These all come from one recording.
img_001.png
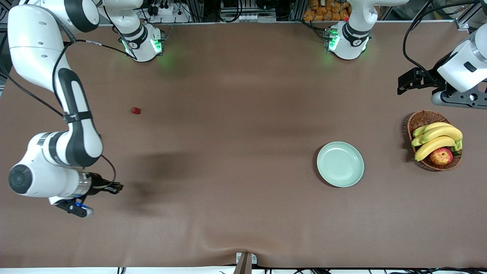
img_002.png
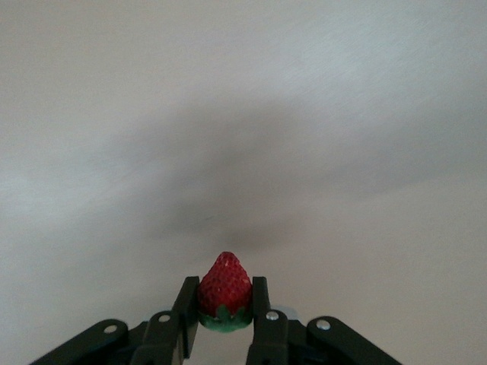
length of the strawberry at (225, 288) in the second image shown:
39 mm
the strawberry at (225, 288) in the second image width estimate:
26 mm
